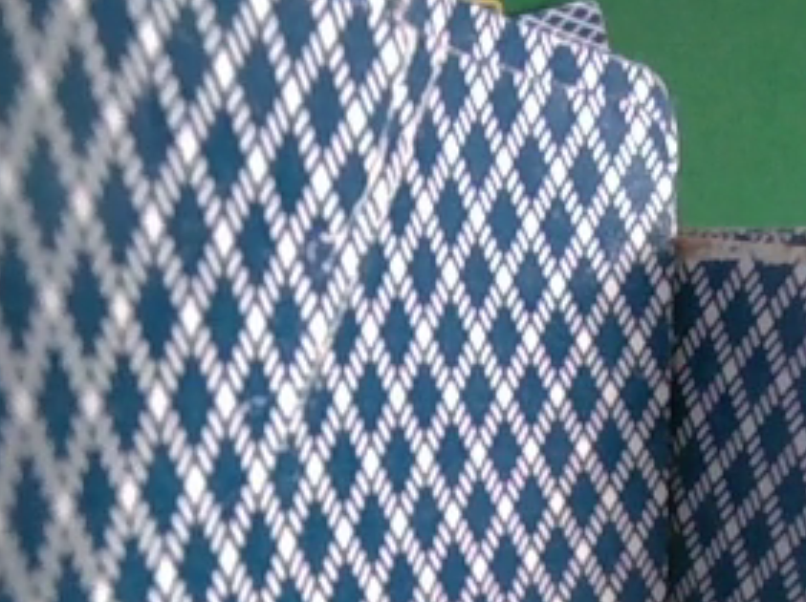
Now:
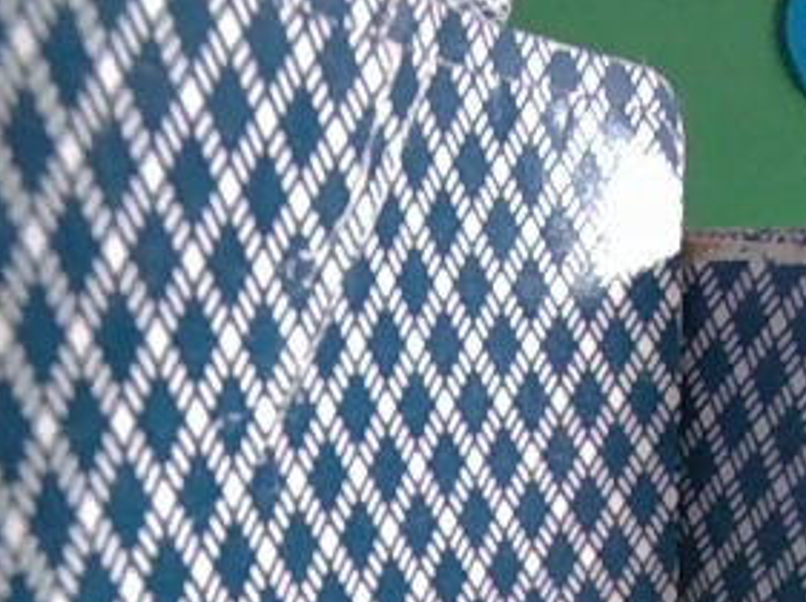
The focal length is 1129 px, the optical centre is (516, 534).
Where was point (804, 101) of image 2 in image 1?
out of view
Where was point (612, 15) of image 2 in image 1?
out of view
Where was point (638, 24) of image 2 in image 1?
out of view
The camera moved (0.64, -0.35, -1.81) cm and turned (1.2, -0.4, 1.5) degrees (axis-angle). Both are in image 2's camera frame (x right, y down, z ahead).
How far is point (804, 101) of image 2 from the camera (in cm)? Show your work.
Same point in image 1: out of view, so can't triangulate
Depth by eye: about 31.1 cm
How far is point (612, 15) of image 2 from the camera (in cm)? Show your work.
Same point in image 1: out of view, so can't triangulate
Depth by eye: about 30.0 cm
